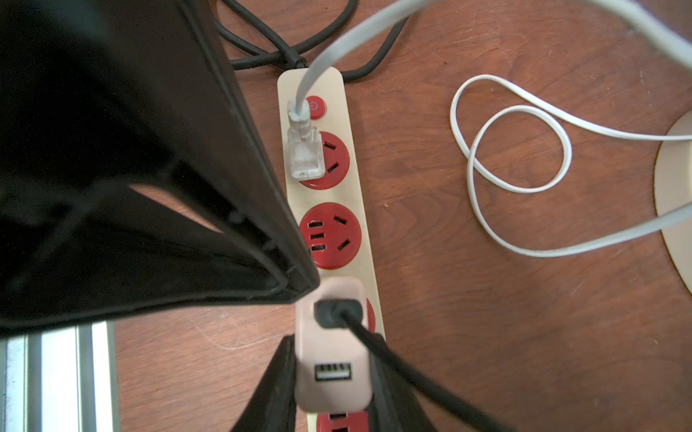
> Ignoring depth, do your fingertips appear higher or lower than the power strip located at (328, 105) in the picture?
lower
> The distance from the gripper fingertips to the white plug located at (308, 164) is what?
3.5 in
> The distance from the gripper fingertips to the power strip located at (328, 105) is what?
5.3 in
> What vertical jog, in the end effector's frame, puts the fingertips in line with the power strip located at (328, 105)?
2.9 in up
